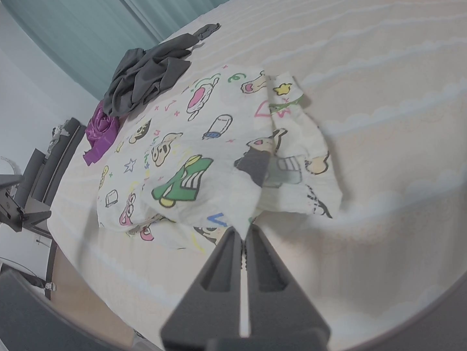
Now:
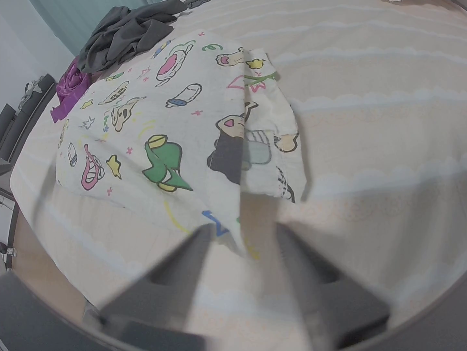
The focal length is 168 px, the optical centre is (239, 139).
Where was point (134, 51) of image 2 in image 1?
[157, 90]
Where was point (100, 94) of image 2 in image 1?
[132, 135]
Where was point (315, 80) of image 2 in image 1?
[348, 97]
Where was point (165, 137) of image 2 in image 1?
moved
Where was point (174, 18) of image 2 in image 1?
[188, 52]
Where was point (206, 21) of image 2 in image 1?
[222, 50]
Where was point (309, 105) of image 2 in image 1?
[349, 125]
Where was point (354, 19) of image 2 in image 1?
[367, 22]
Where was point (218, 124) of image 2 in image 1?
moved
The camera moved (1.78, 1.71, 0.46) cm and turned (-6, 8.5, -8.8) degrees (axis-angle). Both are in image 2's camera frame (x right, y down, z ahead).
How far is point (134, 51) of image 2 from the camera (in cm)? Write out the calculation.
Same point in image 1: (157, 90)
Lens distortion: too large to triangulate
Depth by eye ≈ 34.0 cm
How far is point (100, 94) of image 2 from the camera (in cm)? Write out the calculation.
Same point in image 1: (132, 135)
Lens distortion: too large to triangulate
Depth by eye ≈ 20.7 cm
